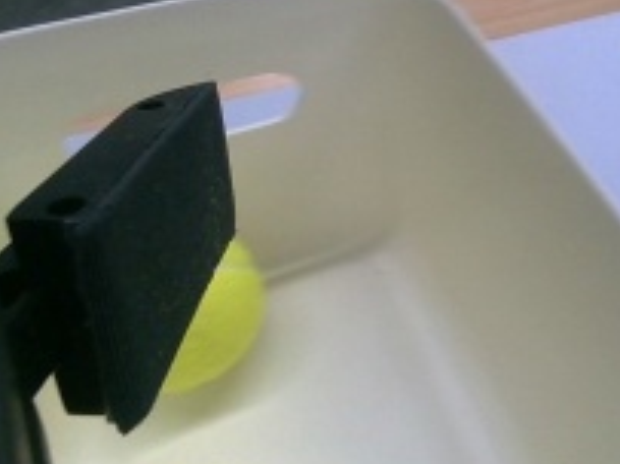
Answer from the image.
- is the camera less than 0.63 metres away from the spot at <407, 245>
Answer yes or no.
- Yes.
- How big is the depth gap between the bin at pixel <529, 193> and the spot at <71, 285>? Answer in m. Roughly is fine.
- 0.12 metres.
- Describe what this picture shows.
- A black gripper finger reaches into a pale plastic bin, partly hiding a yellow tennis ball.
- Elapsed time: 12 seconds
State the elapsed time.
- The elapsed time is 12 seconds.
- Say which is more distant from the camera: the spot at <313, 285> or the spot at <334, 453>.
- The spot at <313, 285>.
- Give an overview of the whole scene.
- The view looks down into an off-white bin with a handle slot cut into one wall. A yellow tennis ball sits inside, partly hidden behind a black gripper finger. Outside the bin, a light wooden surface and a pale bluish area are visible.
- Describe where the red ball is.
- The ball is yellow, not red, and it is in the bin behind the black gripper finger.
